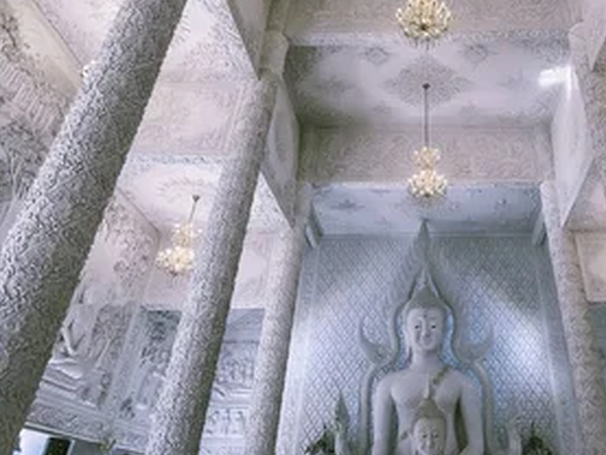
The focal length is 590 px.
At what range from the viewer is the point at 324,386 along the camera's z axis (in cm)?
1229

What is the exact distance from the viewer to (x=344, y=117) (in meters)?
11.3

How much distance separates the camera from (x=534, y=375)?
1164cm

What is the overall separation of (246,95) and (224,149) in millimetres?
1201

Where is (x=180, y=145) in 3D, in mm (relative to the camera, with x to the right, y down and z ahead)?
(-1744, -1280, 9174)

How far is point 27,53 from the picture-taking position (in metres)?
7.88

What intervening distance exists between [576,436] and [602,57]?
7.36 metres

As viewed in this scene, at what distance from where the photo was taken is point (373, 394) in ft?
37.2

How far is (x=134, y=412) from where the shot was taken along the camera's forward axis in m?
12.1

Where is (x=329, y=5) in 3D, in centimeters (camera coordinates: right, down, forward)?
(41, -349, 889)

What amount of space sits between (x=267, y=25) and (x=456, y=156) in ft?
14.7

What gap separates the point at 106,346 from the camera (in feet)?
36.9

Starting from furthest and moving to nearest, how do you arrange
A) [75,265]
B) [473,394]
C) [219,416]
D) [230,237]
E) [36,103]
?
[219,416] > [473,394] > [36,103] > [230,237] > [75,265]

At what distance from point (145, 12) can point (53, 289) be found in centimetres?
209

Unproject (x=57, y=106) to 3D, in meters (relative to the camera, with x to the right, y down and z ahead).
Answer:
(-3.23, -1.72, 8.59)

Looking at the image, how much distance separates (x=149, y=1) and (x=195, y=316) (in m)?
3.26

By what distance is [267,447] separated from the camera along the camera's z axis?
898cm

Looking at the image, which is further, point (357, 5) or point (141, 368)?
point (141, 368)

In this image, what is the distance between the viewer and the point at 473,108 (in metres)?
10.5

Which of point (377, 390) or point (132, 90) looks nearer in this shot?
point (132, 90)

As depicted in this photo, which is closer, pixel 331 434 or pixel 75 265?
pixel 75 265

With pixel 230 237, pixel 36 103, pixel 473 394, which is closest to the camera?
pixel 230 237

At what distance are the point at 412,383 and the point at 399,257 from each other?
3123 millimetres
